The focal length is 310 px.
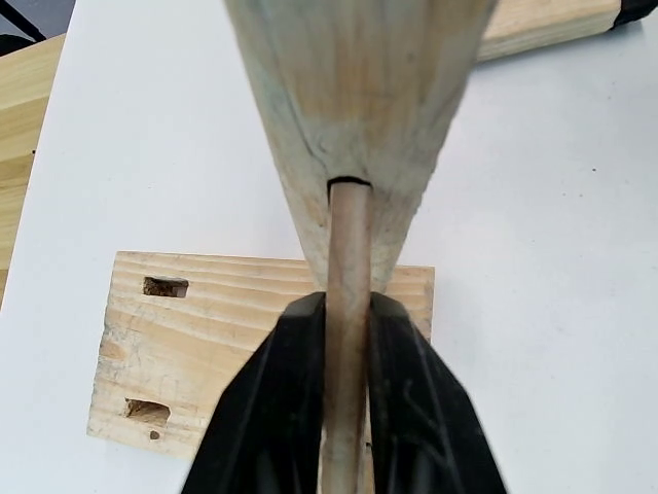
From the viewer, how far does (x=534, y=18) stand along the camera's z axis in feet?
0.698

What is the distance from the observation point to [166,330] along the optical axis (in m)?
0.171

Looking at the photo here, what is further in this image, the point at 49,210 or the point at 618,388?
the point at 49,210

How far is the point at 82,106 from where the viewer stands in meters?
0.334

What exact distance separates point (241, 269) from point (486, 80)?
23.1 centimetres

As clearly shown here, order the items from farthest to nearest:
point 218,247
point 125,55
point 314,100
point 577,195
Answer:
1. point 125,55
2. point 218,247
3. point 577,195
4. point 314,100

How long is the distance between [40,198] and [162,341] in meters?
0.284

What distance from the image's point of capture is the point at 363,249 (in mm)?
83

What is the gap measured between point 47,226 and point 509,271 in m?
0.421

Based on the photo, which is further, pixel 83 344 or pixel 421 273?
pixel 83 344

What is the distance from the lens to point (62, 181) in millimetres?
319

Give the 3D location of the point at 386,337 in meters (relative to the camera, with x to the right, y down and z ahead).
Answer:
(0.011, 0.015, 0.070)

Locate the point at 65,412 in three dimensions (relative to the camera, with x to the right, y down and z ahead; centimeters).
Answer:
(-23.4, 12.1, 26.5)

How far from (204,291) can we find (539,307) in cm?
20.5

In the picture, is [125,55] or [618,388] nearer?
[618,388]

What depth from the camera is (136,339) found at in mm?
175

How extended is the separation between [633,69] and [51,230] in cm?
51.4

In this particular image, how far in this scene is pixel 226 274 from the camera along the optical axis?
169 millimetres

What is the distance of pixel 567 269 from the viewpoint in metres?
0.202

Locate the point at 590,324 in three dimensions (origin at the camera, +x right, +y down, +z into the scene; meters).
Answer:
(0.156, 0.033, 0.193)

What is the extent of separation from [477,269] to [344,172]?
0.165 m

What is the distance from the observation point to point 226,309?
0.541 feet

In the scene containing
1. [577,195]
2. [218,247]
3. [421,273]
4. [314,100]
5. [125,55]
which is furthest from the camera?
[125,55]
